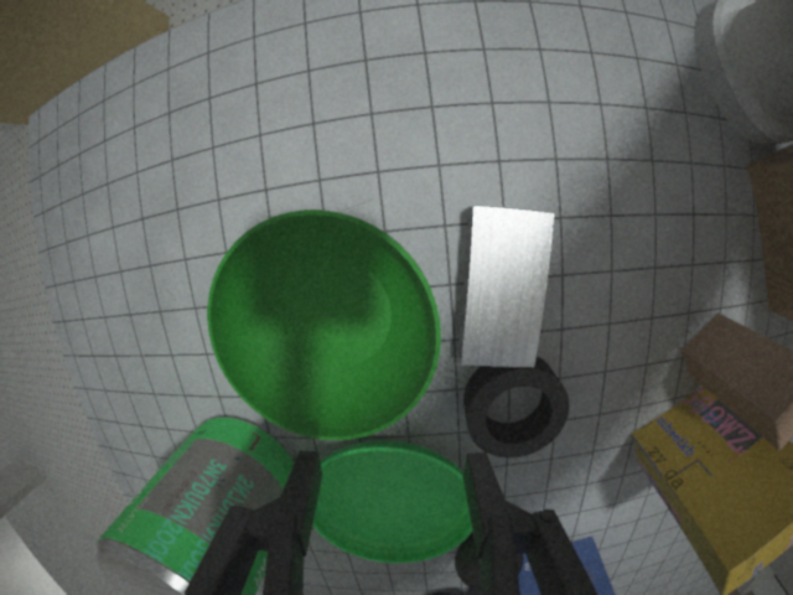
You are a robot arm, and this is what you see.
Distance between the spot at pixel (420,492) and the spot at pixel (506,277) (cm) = 13
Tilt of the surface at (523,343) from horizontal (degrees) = 0
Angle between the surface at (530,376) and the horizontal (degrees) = 1
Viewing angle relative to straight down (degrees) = 15
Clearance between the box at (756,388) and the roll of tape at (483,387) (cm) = 8
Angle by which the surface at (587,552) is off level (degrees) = 90
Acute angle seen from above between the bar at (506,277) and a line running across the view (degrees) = 88
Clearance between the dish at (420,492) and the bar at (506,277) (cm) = 5
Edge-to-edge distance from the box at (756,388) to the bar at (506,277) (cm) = 10
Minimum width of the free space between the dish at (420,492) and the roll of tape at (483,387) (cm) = 2
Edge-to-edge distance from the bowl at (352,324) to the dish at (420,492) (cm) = 2
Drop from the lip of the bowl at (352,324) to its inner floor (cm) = 3
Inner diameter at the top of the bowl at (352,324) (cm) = 9
